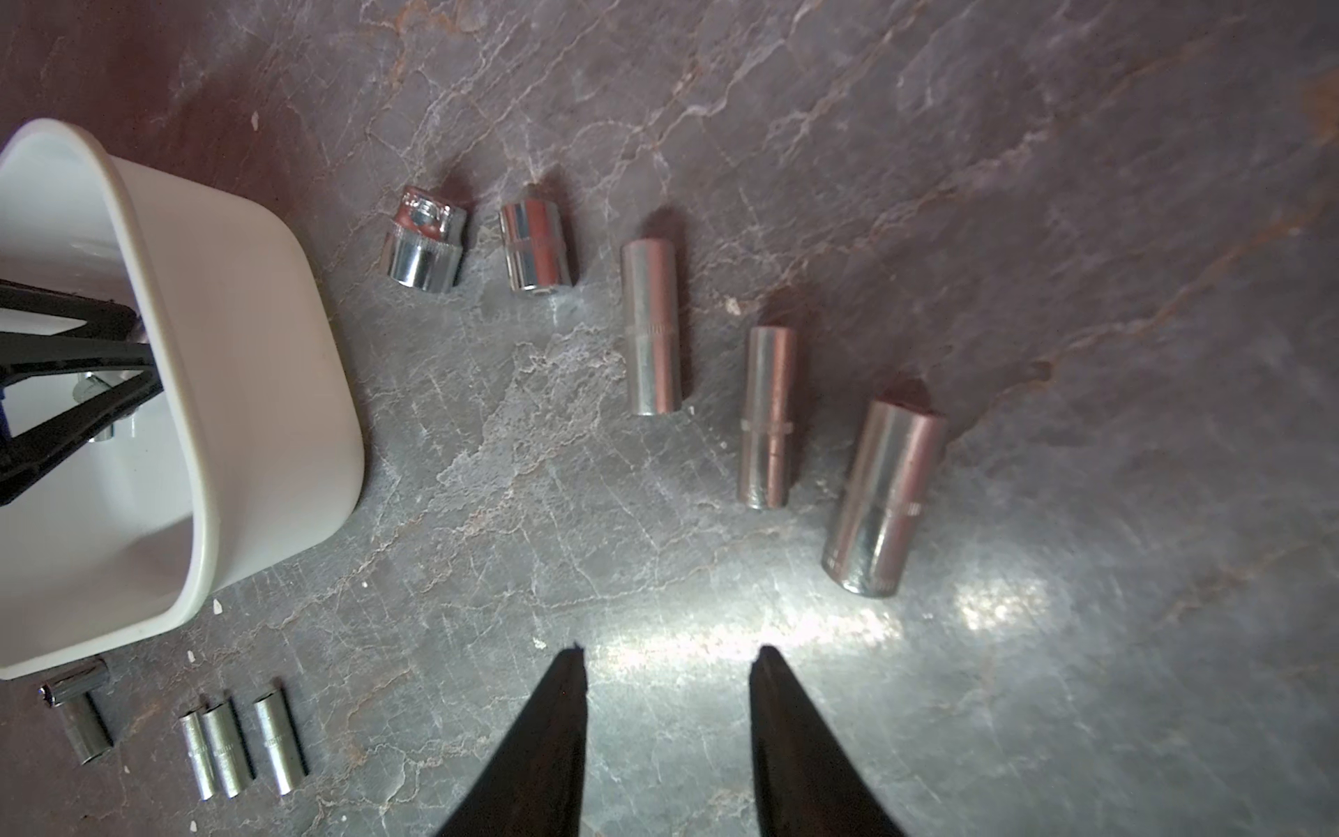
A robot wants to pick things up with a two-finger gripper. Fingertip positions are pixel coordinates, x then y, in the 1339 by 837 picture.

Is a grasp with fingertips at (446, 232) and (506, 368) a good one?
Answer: No

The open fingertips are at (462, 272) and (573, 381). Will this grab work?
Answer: No

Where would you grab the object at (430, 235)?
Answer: [[421, 180], [474, 317]]

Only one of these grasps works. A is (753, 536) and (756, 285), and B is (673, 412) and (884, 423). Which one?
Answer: A

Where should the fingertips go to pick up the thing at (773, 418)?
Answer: [[720, 419], [825, 418]]

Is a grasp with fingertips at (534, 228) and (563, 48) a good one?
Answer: No

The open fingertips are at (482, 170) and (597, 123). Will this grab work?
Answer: No

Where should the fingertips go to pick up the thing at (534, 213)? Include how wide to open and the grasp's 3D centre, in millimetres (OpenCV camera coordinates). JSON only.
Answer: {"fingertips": [[501, 265], [601, 241]], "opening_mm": 40, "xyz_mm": [-38, -50, 159]}

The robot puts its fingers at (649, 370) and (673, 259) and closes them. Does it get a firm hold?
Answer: No

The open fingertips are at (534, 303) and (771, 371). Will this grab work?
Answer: No

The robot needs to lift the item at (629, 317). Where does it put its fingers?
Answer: [[606, 332], [718, 325]]

